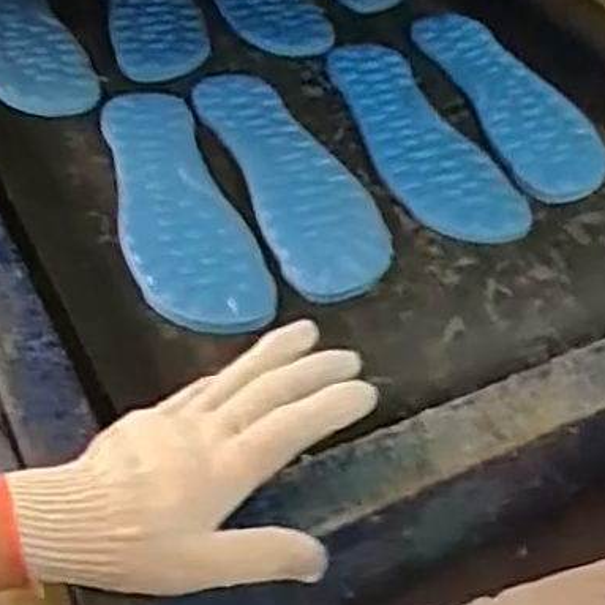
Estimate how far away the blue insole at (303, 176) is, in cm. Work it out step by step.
Opposite edges: (237, 74), (355, 296)
True span ≈ 17.8 cm
Apparent span = √((355 − 237)² + (296 − 74)²) = 251 px
Focal length ≈ 960 px
Distance from the camera = focal length × true span ÷ apparent span = 960 × 17.8 ÷ 251 = 68.1 cm
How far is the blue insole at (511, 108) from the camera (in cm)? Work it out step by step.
Opposite edges: (447, 13), (584, 198)
True span ≈ 18.5 cm
Apparent span = √((584 − 447)² + (198 − 13)²) = 230 px
Distance from the camera = focal length × true span ÷ apparent span = 960 × 18.5 ÷ 230 = 77.2 cm
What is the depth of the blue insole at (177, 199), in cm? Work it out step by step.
Opposite edges: (114, 97), (232, 333)
True span ≈ 17.8 cm
Apparent span = √((232 − 114)² + (333 − 97)²) = 264 px
Distance from the camera = focal length × true span ÷ apparent span = 960 × 17.8 ÷ 264 = 64.7 cm
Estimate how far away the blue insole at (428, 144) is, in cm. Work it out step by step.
Opposite edges: (334, 49), (505, 243)
True span ≈ 19.3 cm
Apparent span = √((505 − 334)² + (243 − 49)²) = 259 px
Distance from the camera = focal length × true span ÷ apparent span = 960 × 19.3 ÷ 259 = 71.5 cm
